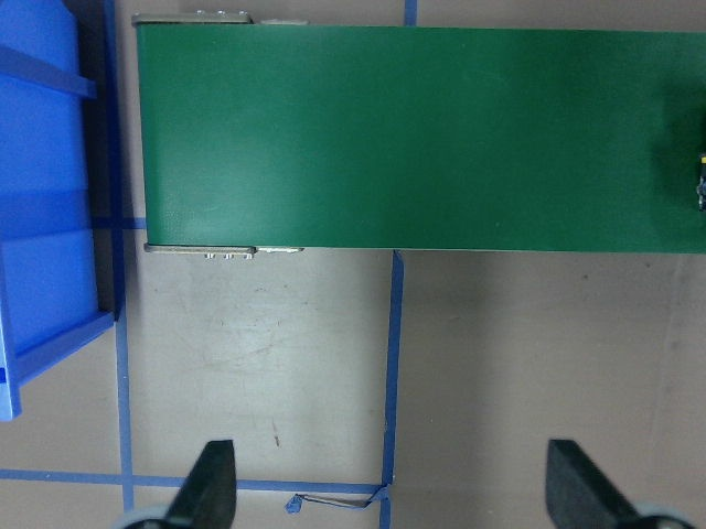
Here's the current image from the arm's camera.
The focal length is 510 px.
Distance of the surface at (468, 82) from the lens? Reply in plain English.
The z-distance from the camera to the surface at (468, 82) is 13.8 inches.
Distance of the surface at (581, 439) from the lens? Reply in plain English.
The z-distance from the camera to the surface at (581, 439) is 18.3 inches.
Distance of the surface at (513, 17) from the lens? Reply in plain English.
The z-distance from the camera to the surface at (513, 17) is 15.9 inches.
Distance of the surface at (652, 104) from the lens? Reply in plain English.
The z-distance from the camera to the surface at (652, 104) is 13.9 inches.
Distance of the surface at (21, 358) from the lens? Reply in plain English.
The z-distance from the camera to the surface at (21, 358) is 12.9 inches.
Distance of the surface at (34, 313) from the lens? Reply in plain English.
The z-distance from the camera to the surface at (34, 313) is 13.9 inches.
